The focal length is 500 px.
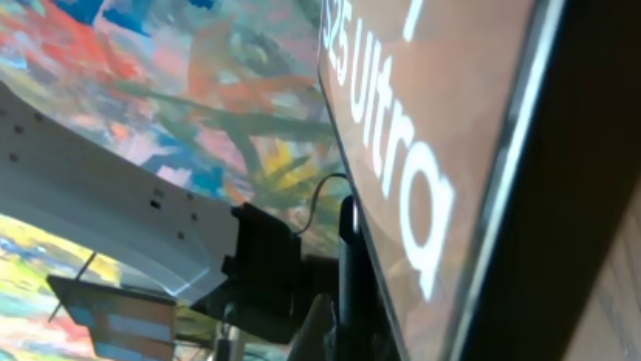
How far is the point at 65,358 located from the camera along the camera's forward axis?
308.8 centimetres

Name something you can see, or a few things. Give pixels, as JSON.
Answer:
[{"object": "phone", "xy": [505, 103]}]

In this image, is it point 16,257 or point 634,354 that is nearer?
point 634,354

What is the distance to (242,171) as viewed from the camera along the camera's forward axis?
132.7 centimetres

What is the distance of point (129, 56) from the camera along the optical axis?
3.347 feet

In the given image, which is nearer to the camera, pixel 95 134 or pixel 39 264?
pixel 95 134

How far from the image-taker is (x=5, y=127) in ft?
0.934

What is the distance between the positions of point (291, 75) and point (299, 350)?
980 mm

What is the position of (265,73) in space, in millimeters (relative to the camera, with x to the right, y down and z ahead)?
(-112, -220, 1028)

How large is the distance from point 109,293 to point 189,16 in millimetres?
1176

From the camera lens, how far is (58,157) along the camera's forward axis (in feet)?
0.984

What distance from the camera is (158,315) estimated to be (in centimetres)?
187.1

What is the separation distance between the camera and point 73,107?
1.167 meters

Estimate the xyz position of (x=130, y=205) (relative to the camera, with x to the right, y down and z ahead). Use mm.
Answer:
(-117, 15, 320)

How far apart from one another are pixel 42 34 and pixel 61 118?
0.855 ft

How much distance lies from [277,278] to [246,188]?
1027 millimetres

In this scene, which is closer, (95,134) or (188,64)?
(188,64)

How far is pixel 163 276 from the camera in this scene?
34.1 centimetres
